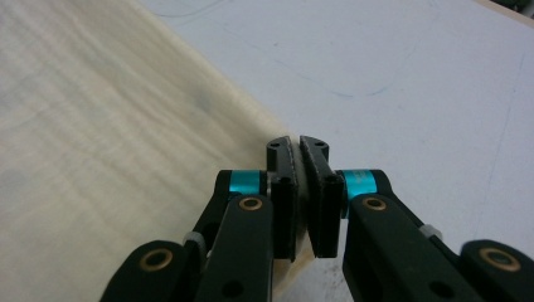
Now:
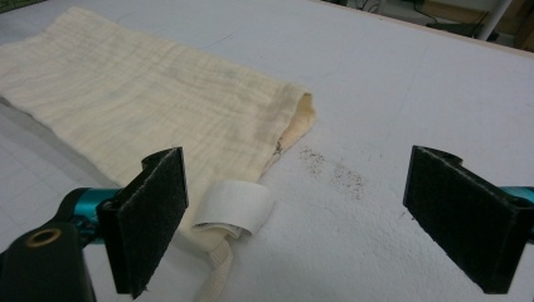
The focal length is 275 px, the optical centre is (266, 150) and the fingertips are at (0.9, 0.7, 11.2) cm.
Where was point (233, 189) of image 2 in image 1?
out of view
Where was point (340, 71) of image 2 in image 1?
[397, 86]
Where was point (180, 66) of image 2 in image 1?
[124, 57]
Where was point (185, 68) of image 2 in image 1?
[132, 67]
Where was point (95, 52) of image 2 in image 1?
out of view
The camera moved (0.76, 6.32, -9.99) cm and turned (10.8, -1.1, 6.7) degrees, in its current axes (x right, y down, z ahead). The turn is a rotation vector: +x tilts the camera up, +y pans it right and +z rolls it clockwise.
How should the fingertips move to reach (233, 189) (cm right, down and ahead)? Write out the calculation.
Match in image 1: out of view, so can't triangulate
Estimated depth ~ 15.3 cm
Right of the camera = (x - centre x) * depth / focal length = (233 - 266) * 15.3 / 275 = -1.8 cm
Down from the camera = (y - centre y) * depth / focal length = (189 - 150) * 15.3 / 275 = 2.2 cm
Offset = (right, down, depth) - fingertips = (-1.8, 2.2, 15.3) - (0.9, 0.7, 11.2) = (-2.7, 1.5, 4.1) cm
Would closing now pinch that exact spot? no
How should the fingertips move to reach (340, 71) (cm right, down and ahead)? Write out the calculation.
Match in image 1: (397, 86)
Lens distortion: small
Corrected for the turn = (397, 86) rotated by (-10.8, 1.1, -6.7) degrees = (394, 124)
Disparity in x = 394 - 340 = 54 px
Pixels from centre = 394 - 266 = 128 px
Depth = (focal length * move right - pixels from centre * move ahead) / disparity = (275 * 0.76 - 128 * (-9.99)) / 54 = (209 - (-1278.72)) / 54 = 1487.72 / 54 = 27.6 cm
Right of the camera = (x - centre x) * depth / focal length = (340 - 266) * 27.6 / 275 = 7.4 cm
Down from the camera = (y - centre y) * depth / focal length = (71 - 150) * 27.6 / 275 = -7.9 cm
Offset = (right, down, depth) - fingertips = (7.4, -7.9, 27.6) - (0.9, 0.7, 11.2) = (6.5, -8.6, 16.4) cm
Would closing now pinch that exact spot? no
